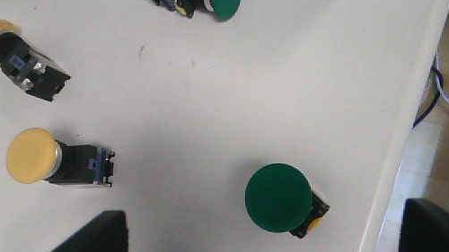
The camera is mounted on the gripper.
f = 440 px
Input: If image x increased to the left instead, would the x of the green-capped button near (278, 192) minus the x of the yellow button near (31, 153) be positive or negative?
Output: Negative
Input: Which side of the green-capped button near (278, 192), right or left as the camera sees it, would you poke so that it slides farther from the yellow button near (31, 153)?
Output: Left
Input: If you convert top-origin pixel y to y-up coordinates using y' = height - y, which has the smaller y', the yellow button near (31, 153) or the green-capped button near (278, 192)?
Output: The green-capped button
